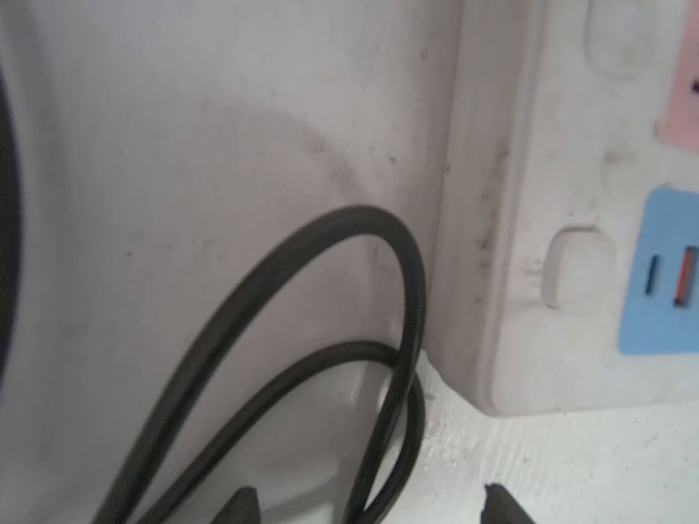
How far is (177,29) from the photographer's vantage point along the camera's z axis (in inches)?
3.17

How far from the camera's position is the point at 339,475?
10.6 cm

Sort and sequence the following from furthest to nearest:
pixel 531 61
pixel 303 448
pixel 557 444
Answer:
1. pixel 557 444
2. pixel 303 448
3. pixel 531 61

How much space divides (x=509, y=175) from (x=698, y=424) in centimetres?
14.5

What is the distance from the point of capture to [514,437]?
4.74 inches

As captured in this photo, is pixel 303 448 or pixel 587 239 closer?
pixel 587 239

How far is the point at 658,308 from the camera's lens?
0.088 metres

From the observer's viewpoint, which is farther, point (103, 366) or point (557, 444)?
point (557, 444)

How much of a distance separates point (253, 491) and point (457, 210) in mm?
79

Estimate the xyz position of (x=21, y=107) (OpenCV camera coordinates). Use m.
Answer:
(-0.065, -0.028, 0.076)

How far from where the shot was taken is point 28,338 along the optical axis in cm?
8.1

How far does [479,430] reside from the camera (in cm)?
11.6

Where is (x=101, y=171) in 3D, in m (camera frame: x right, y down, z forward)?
(-0.053, -0.018, 0.080)

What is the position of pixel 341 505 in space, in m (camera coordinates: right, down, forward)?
(-0.002, 0.069, 0.108)

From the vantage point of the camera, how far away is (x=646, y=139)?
0.081m

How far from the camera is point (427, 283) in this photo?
0.335 feet

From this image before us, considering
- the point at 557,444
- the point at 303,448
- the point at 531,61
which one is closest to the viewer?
the point at 531,61

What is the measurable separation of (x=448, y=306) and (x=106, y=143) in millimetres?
84

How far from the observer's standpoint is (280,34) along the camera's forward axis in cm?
8.5

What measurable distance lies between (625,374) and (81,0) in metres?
0.140

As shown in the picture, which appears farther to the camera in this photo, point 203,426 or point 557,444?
point 557,444

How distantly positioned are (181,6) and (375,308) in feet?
0.253

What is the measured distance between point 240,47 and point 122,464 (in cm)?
9.7
